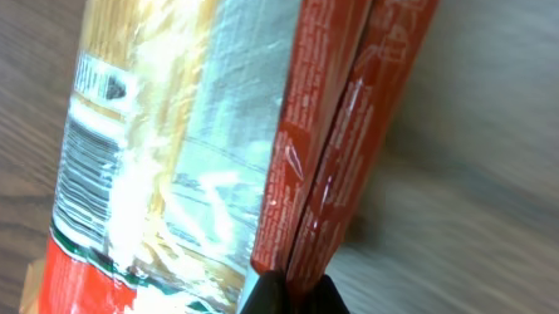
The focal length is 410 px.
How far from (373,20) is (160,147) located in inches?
2.50

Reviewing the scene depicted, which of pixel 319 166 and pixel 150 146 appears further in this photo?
pixel 150 146

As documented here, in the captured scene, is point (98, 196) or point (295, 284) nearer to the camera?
point (295, 284)

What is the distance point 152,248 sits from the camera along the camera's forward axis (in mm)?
118

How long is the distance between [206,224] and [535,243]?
0.313 feet

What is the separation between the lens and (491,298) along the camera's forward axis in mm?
124

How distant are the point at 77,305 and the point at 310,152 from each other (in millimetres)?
101

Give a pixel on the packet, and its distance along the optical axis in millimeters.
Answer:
(192, 109), 104 millimeters

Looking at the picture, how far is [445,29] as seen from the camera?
110 millimetres

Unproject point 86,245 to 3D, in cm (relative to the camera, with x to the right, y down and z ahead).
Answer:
(-5.9, 2.7, 12.9)

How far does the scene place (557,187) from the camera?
11.1 centimetres

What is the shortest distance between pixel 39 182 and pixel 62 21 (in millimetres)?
65

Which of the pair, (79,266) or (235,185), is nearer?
(235,185)

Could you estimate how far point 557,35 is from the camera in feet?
0.34

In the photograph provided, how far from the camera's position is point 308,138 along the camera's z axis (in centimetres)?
8.4

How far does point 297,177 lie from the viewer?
0.09 m

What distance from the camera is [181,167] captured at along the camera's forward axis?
109 mm

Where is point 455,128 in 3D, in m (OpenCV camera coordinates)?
(0.051, -0.008, 0.115)
